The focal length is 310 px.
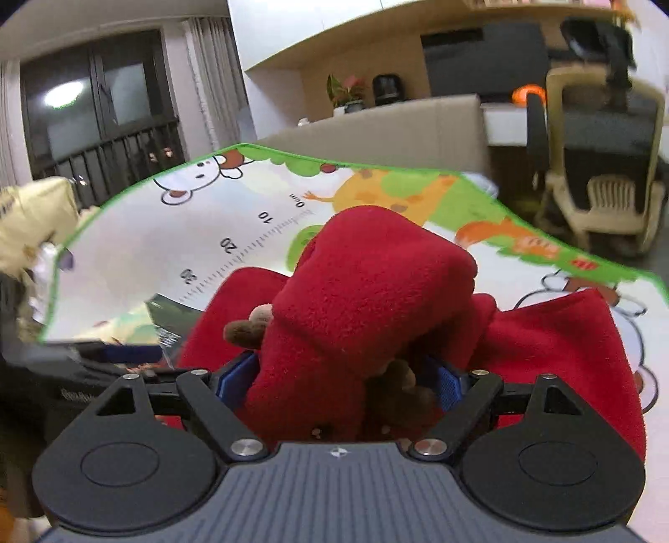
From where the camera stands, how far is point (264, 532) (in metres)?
0.034

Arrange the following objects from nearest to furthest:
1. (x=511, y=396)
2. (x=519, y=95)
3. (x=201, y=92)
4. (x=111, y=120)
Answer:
(x=511, y=396) → (x=519, y=95) → (x=111, y=120) → (x=201, y=92)

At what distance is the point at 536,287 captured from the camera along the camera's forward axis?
0.364 metres

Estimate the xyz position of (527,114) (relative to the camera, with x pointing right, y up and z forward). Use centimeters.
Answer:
(53.5, 48.2, 68.2)

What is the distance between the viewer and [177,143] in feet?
7.354

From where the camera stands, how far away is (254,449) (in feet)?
0.180

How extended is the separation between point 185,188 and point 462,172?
1.108 metres

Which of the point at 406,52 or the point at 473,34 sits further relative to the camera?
the point at 406,52

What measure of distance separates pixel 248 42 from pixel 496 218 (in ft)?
6.511

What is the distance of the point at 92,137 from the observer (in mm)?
1683

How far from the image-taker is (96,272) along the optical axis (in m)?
0.479

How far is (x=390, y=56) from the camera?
1.563 metres

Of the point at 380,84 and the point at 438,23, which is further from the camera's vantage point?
the point at 380,84

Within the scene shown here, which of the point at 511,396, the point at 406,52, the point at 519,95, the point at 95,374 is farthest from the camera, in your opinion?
the point at 406,52

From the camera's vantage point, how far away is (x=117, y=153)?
1.892 m

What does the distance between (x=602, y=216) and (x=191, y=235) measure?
3.692 ft

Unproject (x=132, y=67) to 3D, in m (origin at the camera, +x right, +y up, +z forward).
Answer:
(-1.797, 1.852, 1.738)

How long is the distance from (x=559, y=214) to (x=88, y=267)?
1.252 metres

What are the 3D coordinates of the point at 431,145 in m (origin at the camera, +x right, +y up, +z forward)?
(0.398, 0.600, 1.241)

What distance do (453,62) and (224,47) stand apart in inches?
84.45

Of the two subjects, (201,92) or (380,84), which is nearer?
(380,84)

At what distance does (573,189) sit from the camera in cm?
75.2

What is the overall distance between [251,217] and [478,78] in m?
1.448
